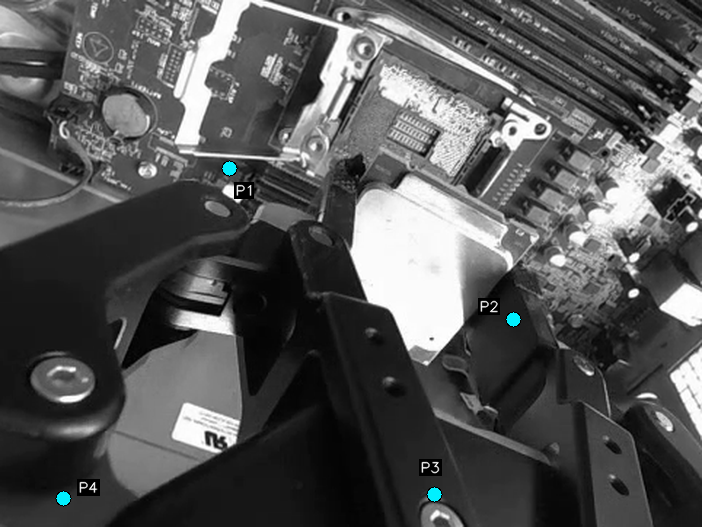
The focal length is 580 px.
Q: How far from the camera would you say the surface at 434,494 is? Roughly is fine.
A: 7 centimetres.
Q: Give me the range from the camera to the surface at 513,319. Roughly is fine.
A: 14 centimetres.
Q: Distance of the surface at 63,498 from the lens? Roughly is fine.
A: 6 centimetres.
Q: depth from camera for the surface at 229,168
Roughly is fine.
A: 27 centimetres.
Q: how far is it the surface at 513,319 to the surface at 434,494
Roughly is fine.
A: 8 centimetres.
